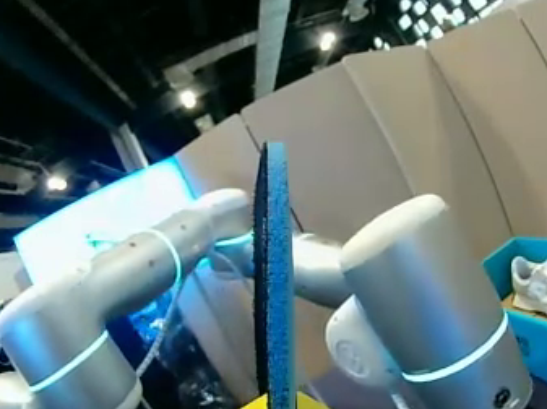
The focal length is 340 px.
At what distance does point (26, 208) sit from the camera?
4.901 m

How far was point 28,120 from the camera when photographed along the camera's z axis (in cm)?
409.8

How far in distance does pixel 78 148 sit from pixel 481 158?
19.355 ft

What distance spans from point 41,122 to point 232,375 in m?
4.778

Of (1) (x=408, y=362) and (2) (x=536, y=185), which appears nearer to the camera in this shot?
(1) (x=408, y=362)

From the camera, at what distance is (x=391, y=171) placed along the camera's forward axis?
6.143 ft

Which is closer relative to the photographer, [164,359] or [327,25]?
[164,359]

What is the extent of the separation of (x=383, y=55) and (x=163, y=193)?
1.576 metres

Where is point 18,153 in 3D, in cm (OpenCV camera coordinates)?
(-414.3, -106.1, 444.9)

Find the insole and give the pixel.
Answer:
(275,244)

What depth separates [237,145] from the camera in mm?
2024

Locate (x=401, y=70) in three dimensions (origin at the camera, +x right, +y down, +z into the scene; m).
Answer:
(0.797, -0.892, 1.978)

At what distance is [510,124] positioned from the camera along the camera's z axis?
76.43 inches

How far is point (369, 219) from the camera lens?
6.269 ft

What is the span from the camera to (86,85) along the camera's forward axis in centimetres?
440.9

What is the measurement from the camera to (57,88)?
3.886 metres

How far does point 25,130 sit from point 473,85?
5.665 meters

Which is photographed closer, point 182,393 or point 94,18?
point 182,393
